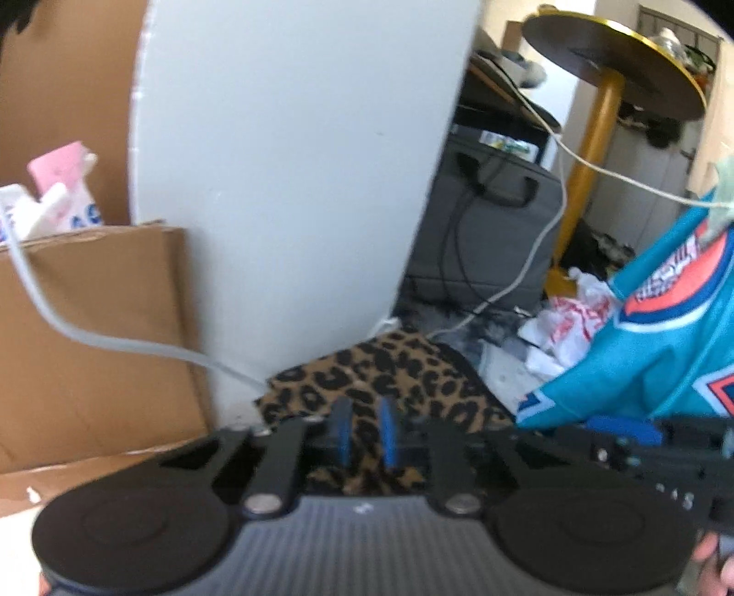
Which is farther out, pixel x=166, y=134 or pixel x=603, y=329? -> pixel x=603, y=329
Is pixel x=253, y=366 nearer the camera than pixel x=336, y=160, or is it the reverse? -> pixel x=336, y=160
How far does pixel x=603, y=329 sit from pixel x=166, y=134? A rough figure will do. -> roughly 0.36 metres
which of pixel x=508, y=470 and pixel x=419, y=391 does the camera see from farther away -> pixel x=419, y=391
Looking at this photo, what's the depth of pixel x=549, y=460? A rough figure will do. -> roughly 0.07 metres
Quick check: how far is pixel x=336, y=160 from pixel x=253, y=366? A rough figure will do. -> roughly 0.17 metres
